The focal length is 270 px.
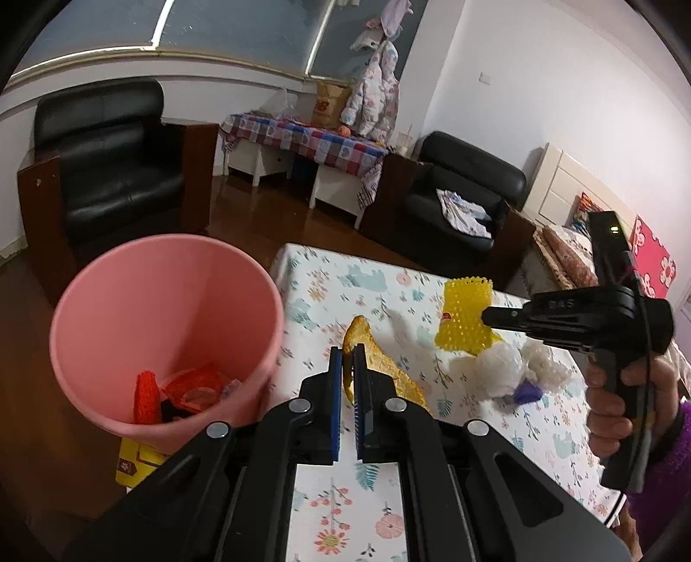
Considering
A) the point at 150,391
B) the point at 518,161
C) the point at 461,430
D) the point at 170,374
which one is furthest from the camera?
the point at 518,161

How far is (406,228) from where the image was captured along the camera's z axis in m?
1.46

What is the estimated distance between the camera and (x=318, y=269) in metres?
0.34

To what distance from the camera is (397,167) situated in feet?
4.36

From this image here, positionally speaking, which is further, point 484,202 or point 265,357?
point 484,202

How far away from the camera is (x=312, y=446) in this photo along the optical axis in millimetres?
66

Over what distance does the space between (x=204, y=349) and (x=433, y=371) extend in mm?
305

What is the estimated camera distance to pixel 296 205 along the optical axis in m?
1.75

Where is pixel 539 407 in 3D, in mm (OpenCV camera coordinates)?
(249, 159, 251)

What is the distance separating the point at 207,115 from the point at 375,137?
1.27 metres

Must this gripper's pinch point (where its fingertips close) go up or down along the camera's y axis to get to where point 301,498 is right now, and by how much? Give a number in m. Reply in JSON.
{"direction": "down", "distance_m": 0.106}

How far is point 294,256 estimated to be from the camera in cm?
33.6

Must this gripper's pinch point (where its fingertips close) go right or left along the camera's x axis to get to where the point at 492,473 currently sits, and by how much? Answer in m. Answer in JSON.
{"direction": "right", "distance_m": 0.036}

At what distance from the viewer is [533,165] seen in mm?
1505

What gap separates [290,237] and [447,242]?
0.85 meters

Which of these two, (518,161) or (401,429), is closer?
(401,429)

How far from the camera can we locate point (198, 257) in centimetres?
26.7

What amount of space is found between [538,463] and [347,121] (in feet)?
6.27

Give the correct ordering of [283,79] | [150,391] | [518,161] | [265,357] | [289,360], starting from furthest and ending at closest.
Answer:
[283,79] > [518,161] > [150,391] > [289,360] > [265,357]

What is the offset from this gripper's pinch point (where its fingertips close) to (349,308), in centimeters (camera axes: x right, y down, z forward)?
(0.3, -0.8, 17.6)

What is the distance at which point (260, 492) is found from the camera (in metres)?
0.04

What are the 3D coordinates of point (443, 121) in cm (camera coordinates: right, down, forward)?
(74.1, -125.3, 167.0)

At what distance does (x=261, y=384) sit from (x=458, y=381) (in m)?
0.21

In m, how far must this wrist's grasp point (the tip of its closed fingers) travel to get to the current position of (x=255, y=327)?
0.15

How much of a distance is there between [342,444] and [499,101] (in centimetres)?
225.8

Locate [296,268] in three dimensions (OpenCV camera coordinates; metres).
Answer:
(-0.061, -0.020, 0.319)
